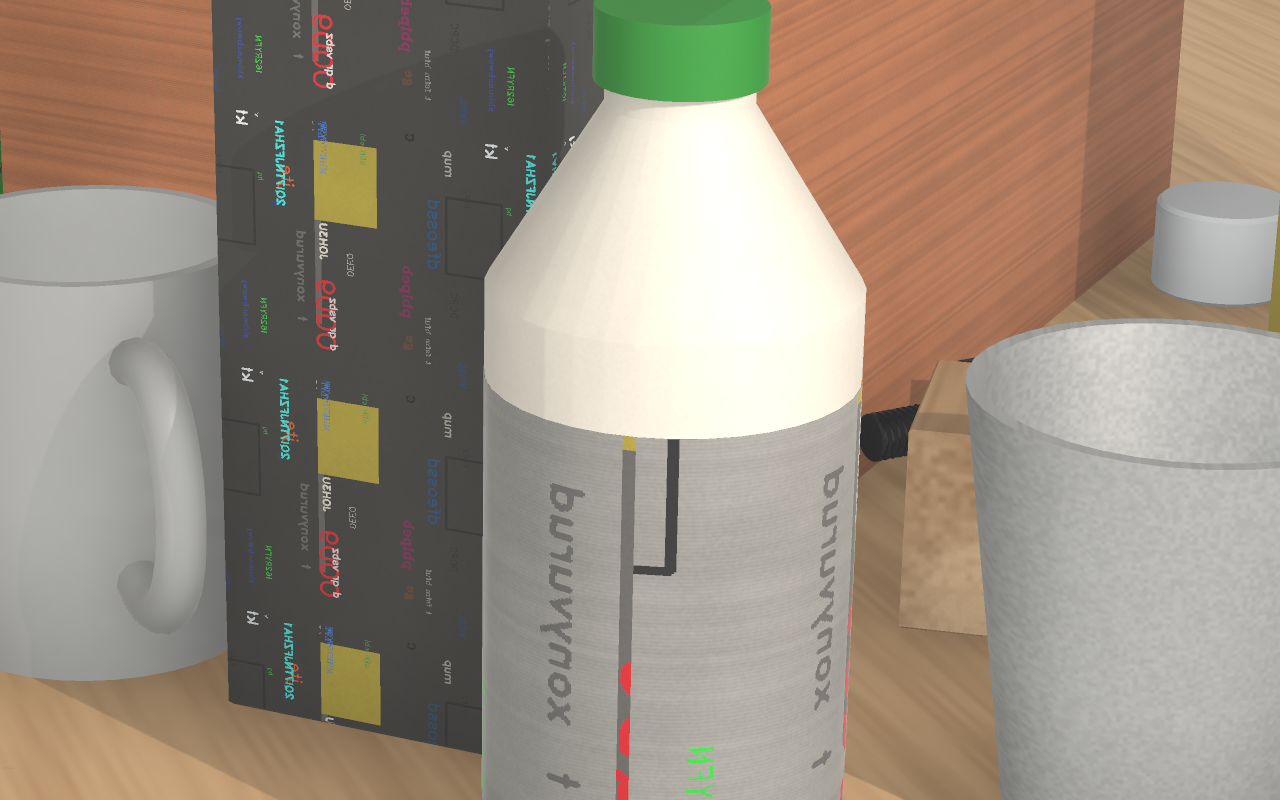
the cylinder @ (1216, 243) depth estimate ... 92.7 cm
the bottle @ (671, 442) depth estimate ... 56.0 cm
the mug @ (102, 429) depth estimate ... 67.5 cm
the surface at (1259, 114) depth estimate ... 112.2 cm
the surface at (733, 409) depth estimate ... 56.0 cm
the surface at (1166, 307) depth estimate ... 93.3 cm
